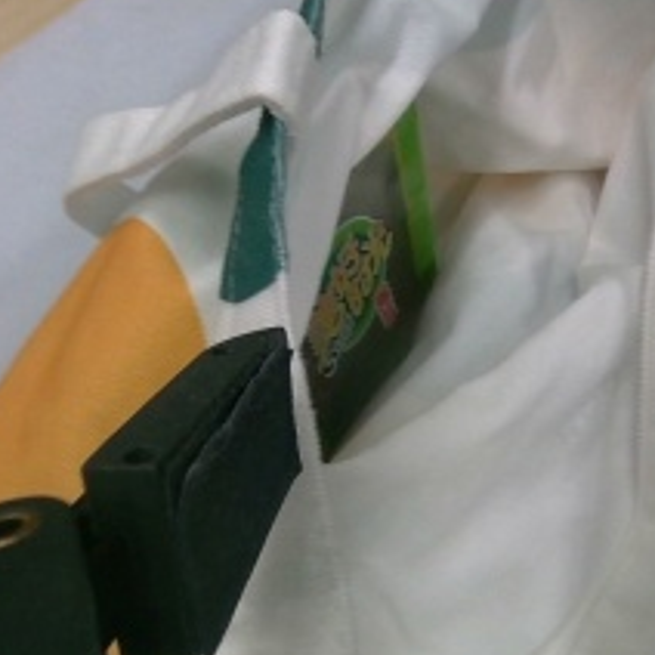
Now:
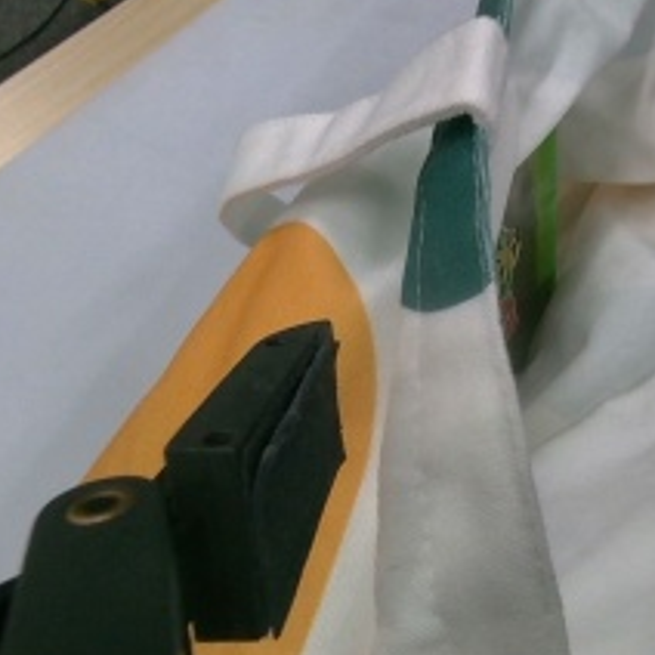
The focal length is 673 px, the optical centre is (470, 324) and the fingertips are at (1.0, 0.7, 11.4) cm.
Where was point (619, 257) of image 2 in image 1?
[491, 245]
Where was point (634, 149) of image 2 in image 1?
[506, 138]
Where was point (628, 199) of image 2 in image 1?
[509, 187]
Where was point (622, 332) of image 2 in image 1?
[486, 316]
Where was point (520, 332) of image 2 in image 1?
[402, 321]
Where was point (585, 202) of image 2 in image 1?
[469, 191]
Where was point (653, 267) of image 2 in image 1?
[523, 253]
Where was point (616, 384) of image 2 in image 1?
[475, 368]
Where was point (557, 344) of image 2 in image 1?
[430, 331]
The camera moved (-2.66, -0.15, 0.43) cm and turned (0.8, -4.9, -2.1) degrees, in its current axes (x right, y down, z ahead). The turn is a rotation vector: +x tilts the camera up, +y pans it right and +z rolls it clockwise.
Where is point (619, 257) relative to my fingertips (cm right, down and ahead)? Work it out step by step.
In image 1: (491, 245)
Lens distortion: small
Without the rotation = (491, 245) rotated by (-0.8, 4.9, 2.1) degrees = (552, 256)
Parallax in x = 552 - 619 = -67 px
Pixels from centre = 552 - 470 = 82 px
Depth = (focal length × move right - pixels from centre × move ahead) / parallax = (673 × (-2.66) - 82 × 0.43) / (-67) = (-1790.18 - 35.26) / (-67) = -1825.44 / (-67) = 27.2 cm
Right of the camera = (x - centre x) × depth / focal length = (619 - 470) × 27.2 / 673 = 6.0 cm
Down from the camera = (y - centre y) × depth / focal length = (257 - 324) × 27.2 / 673 = -2.7 cm
From the fingertips = (right, down, depth) - fingertips = (6.0, -2.7, 27.2) - (1.0, 0.7, 11.4) = (5.0, -3.4, 15.8) cm
Between the fingers? no
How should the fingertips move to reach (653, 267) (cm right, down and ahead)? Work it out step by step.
In image 1: (523, 253)
Lens distortion: small
Without the rotation = (523, 253) rotated by (-0.8, 4.9, 2.1) degrees = (584, 265)
Parallax in x = 584 - 653 = -69 px
Pixels from centre = 584 - 470 = 114 px
Depth = (focal length × move right - pixels from centre × move ahead) / parallax = (673 × (-2.66) - 114 × 0.43) / (-69) = (-1790.18 - 49.02) / (-69) = -1839.2 / (-69) = 26.7 cm
Right of the camera = (x - centre x) × depth / focal length = (653 - 470) × 26.7 / 673 = 7.3 cm
Down from the camera = (y - centre y) × depth / focal length = (267 - 324) × 26.7 / 673 = -2.3 cm
From the fingertips = (right, down, depth) - fingertips = (7.3, -2.3, 26.7) - (1.0, 0.7, 11.4) = (6.3, -3.0, 15.3) cm
Between the fingers? no
